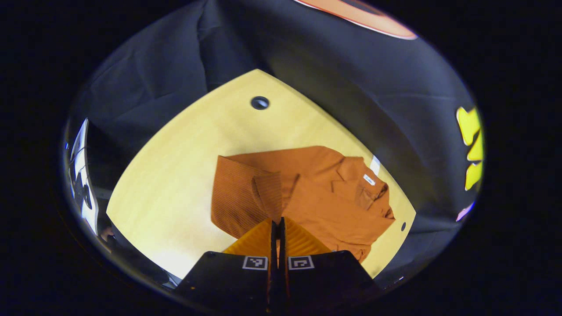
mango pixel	Not in frame.
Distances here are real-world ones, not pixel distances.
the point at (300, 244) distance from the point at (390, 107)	0.302 metres.
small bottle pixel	Small bottle not found.
